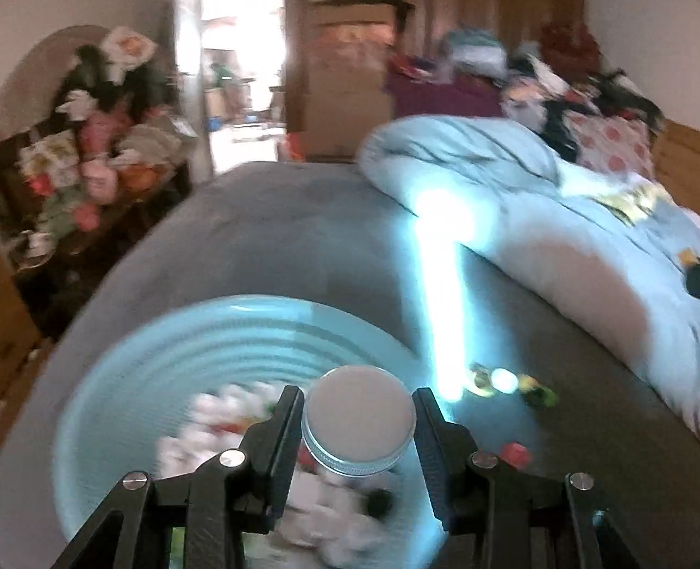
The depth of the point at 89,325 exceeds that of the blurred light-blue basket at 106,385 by 204 millimetres.
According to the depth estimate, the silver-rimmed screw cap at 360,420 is 101 millimetres from the camera.
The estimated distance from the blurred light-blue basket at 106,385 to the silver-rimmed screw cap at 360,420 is 305 millimetres.
